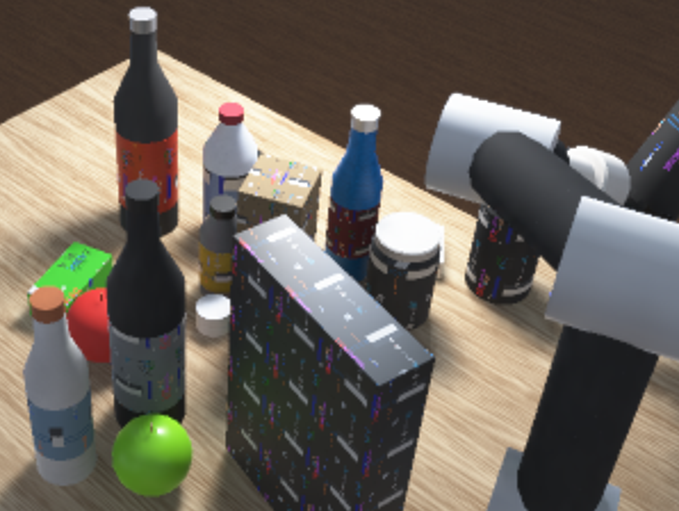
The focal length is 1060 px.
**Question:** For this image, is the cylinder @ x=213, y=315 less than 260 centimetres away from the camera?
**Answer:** yep

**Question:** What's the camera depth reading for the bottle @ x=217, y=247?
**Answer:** 120 centimetres

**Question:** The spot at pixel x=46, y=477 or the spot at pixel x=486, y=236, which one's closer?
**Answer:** the spot at pixel x=46, y=477

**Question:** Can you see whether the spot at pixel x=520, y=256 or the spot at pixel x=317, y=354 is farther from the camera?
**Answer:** the spot at pixel x=520, y=256

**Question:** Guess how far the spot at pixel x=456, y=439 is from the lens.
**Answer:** 114 centimetres

